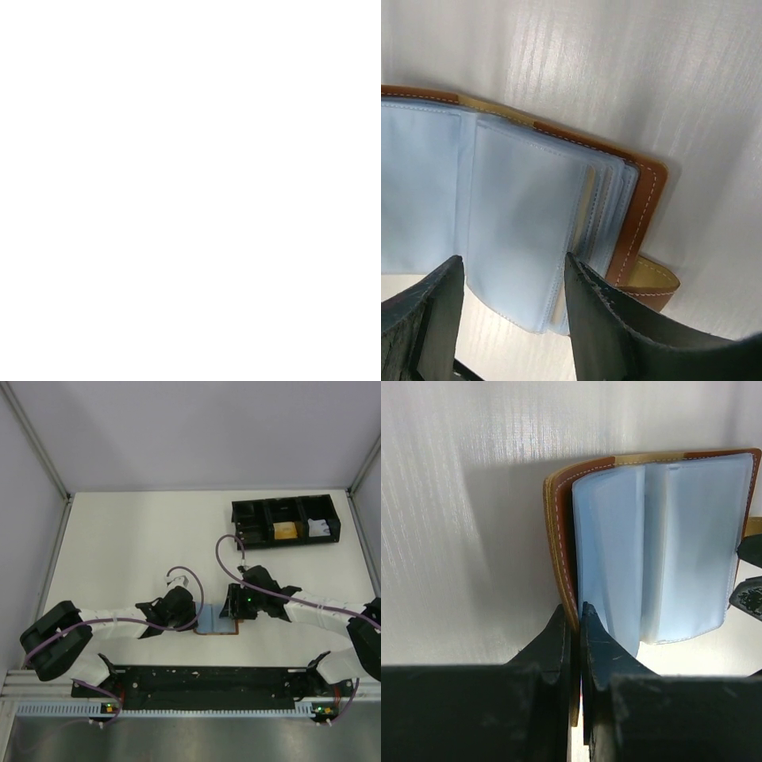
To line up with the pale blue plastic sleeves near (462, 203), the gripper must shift left.
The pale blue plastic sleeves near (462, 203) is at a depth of 17.4 cm.
